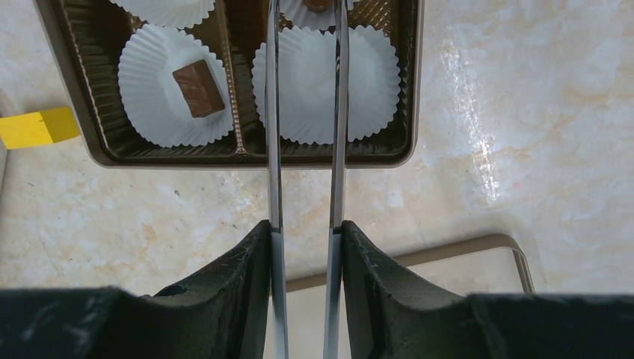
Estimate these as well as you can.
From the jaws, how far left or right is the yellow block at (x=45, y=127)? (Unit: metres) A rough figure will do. Left 0.20 m
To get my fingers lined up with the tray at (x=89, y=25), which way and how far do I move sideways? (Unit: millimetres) Left 134 mm
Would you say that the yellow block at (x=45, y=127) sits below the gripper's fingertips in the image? No
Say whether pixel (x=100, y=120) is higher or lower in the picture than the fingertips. Higher
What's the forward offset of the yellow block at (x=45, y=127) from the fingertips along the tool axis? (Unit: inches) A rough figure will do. 4 in
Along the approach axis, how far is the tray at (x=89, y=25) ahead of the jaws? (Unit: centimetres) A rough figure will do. 12 cm
